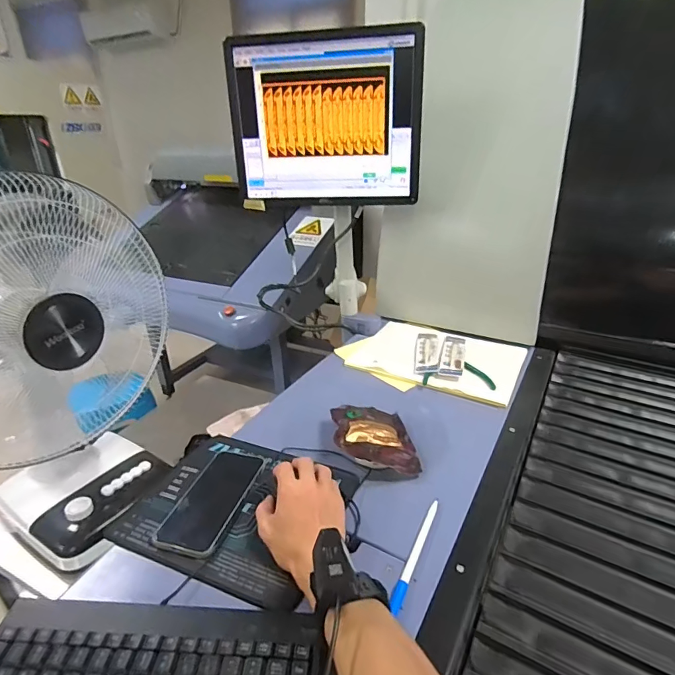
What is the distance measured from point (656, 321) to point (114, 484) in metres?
1.615

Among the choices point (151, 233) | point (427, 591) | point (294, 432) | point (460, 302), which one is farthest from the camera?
point (151, 233)

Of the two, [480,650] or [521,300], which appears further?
[521,300]

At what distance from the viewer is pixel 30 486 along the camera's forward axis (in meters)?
0.873

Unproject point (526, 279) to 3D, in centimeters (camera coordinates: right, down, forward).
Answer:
(39.0, -12.0, 90.2)

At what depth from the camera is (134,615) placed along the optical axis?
0.399 m

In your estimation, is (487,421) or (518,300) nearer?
(487,421)

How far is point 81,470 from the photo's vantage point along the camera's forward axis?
2.968 feet

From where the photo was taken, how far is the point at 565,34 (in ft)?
2.794

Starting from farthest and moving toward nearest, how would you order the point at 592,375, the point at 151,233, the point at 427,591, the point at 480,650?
the point at 151,233 > the point at 592,375 > the point at 427,591 > the point at 480,650

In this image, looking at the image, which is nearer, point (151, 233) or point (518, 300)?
point (518, 300)

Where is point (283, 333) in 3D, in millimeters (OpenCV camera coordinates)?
(-221, -18, 1791)

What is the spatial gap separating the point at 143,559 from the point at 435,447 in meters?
0.401

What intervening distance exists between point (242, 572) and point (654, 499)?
1.714ft

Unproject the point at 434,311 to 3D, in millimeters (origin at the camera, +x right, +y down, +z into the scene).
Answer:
(227, -61, 1020)

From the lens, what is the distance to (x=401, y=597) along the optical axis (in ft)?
1.424

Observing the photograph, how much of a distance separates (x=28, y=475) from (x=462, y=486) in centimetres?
85.6

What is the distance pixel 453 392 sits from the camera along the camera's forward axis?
0.766 m

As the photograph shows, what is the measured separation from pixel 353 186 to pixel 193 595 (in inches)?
28.92

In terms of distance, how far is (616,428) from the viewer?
69.0 centimetres

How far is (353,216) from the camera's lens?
3.047 ft

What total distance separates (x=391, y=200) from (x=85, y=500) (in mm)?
827

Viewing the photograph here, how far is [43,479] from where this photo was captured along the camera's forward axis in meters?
0.884
